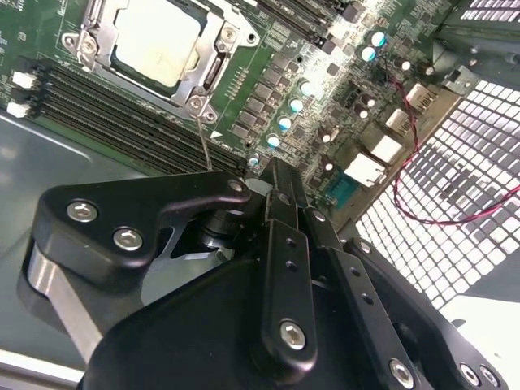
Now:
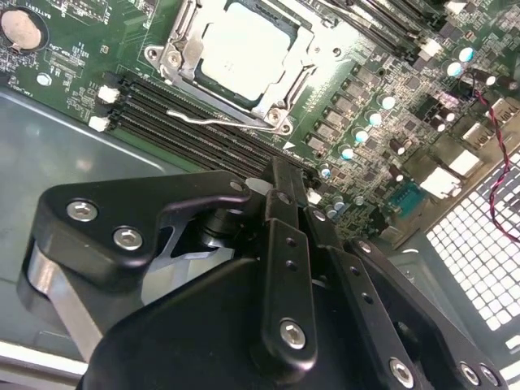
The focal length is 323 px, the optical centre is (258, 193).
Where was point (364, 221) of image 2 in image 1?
hidden
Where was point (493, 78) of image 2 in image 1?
[408, 63]
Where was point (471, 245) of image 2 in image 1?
[389, 230]
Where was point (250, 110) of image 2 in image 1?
[170, 98]
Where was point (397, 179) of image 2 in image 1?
[327, 168]
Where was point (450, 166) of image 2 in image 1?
[372, 152]
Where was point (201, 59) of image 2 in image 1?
[115, 45]
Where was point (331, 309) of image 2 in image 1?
on the gripper
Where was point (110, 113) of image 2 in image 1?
[29, 99]
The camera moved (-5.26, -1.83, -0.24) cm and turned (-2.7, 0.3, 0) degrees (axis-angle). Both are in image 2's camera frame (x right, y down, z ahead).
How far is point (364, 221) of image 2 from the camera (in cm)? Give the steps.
In image 1: hidden, so can't triangulate
Depth ≈ 26.7 cm
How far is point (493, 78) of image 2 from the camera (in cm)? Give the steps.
In image 1: (408, 63)
Lens distortion: small
With the camera's turn undone = (408, 63) rotated by (2.7, -0.3, 0) degrees = (409, 45)
Shift in x = 409 - 493 = -84 px
Pixels from centre = 409 - 258 = 151 px
Depth = (focal length · move right - pixels from centre · move ahead) / shift = (323 · (-5.26) - 151 · (-0.24)) / (-84) = (-1698.98 - (-36.24)) / (-84) = -1662.74 / (-84) = 19.8 cm
